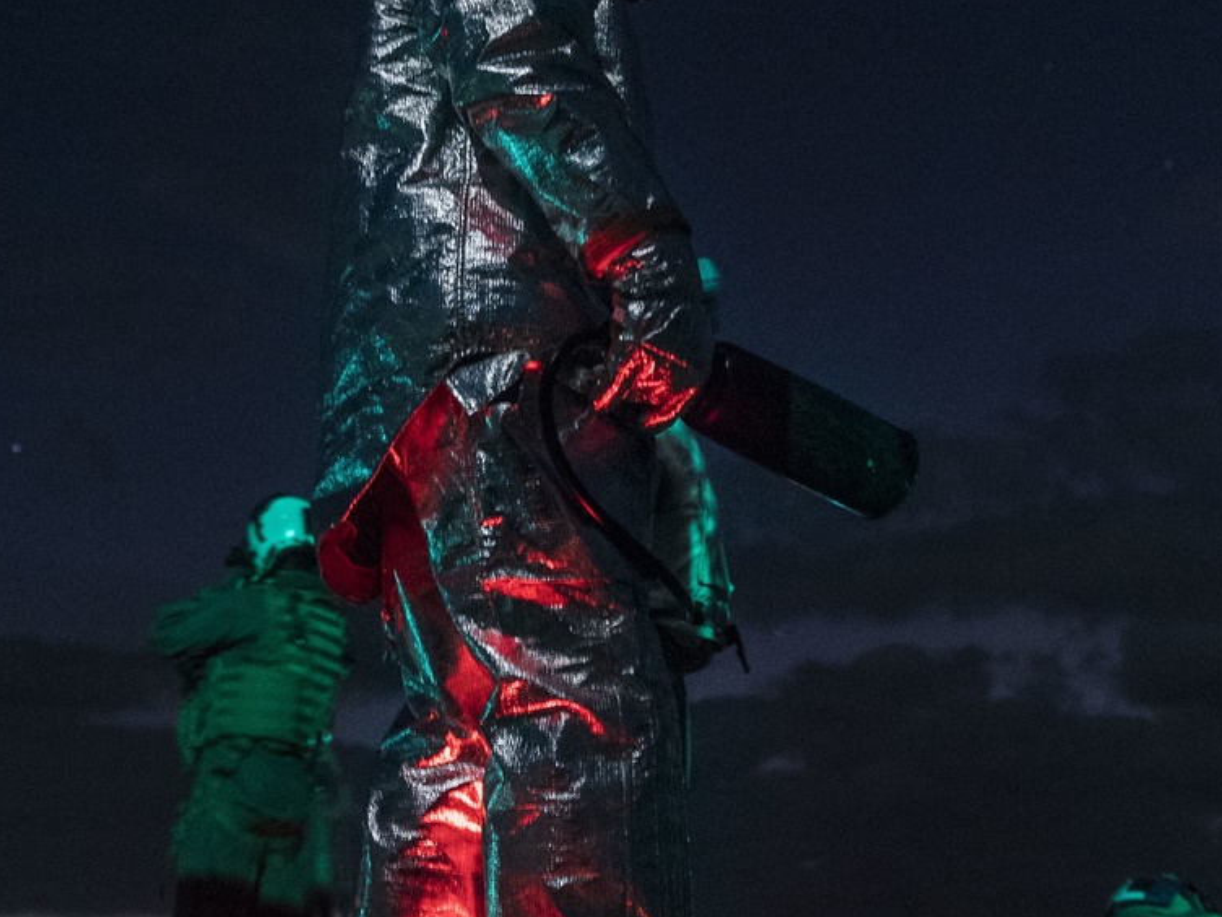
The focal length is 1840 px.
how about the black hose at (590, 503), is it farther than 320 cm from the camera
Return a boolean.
false
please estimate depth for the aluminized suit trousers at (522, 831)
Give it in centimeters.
That's 207.4 cm.
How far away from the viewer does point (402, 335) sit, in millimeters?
The camera is 2294 mm from point (402, 335).
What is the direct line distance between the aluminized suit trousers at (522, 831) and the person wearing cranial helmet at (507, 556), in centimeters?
It's about 32.3 cm.
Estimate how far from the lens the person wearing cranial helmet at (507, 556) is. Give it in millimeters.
2160 mm, roughly.
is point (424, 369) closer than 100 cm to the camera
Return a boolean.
false
